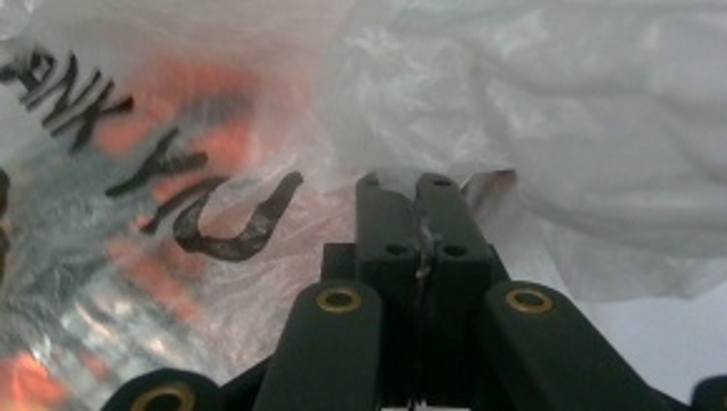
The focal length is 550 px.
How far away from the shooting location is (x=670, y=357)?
16.9cm

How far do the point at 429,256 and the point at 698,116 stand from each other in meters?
0.163

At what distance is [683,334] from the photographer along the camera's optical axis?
17.2cm

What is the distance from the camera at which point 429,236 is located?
0.086 metres

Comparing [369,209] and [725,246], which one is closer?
[369,209]

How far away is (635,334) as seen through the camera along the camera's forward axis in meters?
0.174

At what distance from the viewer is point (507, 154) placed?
7.51 inches

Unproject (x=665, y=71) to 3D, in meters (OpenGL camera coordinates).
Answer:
(0.111, 0.049, -0.201)

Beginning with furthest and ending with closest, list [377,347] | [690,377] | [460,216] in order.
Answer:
[690,377] → [460,216] → [377,347]

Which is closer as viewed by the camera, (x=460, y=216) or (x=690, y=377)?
(x=460, y=216)

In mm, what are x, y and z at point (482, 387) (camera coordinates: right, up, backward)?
(17, -26, -79)

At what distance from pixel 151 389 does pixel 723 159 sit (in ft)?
0.656

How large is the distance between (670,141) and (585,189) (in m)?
0.038

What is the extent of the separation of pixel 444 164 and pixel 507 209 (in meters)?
0.029

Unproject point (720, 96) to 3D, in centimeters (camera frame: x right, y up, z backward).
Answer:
(12.9, 4.0, -19.8)

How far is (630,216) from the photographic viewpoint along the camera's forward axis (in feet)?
0.610

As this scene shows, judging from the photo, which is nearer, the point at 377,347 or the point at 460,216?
the point at 377,347

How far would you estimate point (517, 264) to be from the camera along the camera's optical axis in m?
0.183

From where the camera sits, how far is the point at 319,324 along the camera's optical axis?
0.069 metres

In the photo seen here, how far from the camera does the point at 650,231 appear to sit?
0.609ft

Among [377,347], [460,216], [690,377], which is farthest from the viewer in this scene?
[690,377]

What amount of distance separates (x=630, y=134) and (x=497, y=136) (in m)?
0.049

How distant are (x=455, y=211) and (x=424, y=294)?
1.8cm
